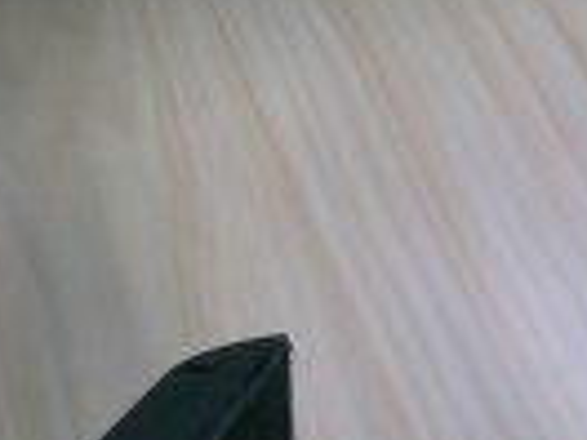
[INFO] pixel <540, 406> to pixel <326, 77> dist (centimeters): 11
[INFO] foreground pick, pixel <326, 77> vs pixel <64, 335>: pixel <64, 335>
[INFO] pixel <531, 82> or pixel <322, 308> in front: pixel <322, 308>
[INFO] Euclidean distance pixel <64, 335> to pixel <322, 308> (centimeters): 5
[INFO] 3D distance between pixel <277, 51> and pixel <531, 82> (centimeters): 7
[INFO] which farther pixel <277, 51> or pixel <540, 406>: pixel <277, 51>
